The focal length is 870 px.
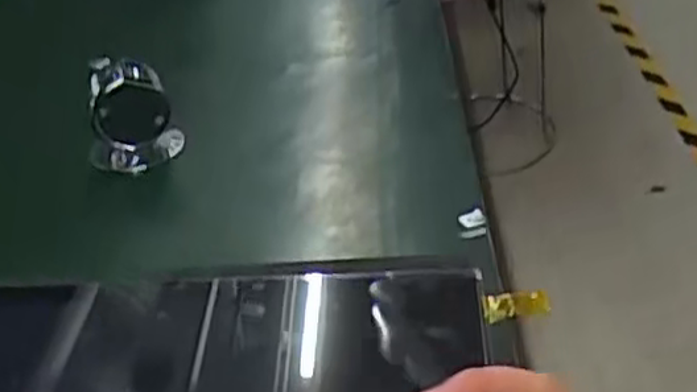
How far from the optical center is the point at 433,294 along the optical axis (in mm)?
327

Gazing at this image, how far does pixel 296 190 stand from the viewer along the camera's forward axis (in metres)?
0.46

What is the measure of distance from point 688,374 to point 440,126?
132.0 cm

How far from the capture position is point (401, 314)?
12.41 inches

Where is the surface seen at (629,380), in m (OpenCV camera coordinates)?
(0.534, 0.352, 1.646)

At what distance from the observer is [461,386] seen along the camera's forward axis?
0.718 ft

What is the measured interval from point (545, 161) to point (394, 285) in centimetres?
219.0

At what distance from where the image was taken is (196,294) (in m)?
0.33

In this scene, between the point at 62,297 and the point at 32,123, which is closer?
the point at 62,297

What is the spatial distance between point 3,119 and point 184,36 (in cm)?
55.8

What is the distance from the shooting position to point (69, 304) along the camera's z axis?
34.5 cm

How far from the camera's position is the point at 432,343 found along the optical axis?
305mm

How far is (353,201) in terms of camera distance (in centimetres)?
45.0

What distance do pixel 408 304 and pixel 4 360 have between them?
15.7cm

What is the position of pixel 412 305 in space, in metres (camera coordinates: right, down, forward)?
(0.024, 0.040, 0.320)

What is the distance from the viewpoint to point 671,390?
1.69 m

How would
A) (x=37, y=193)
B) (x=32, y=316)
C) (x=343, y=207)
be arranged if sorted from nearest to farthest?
(x=32, y=316) → (x=343, y=207) → (x=37, y=193)

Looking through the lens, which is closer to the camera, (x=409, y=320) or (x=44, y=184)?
(x=409, y=320)

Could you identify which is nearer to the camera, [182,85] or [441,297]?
[441,297]

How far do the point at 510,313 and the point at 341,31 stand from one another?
413mm

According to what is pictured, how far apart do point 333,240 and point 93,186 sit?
154 mm

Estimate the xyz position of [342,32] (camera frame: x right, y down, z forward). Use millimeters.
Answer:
(-5, -130, 694)

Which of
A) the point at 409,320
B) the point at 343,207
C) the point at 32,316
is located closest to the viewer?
the point at 409,320
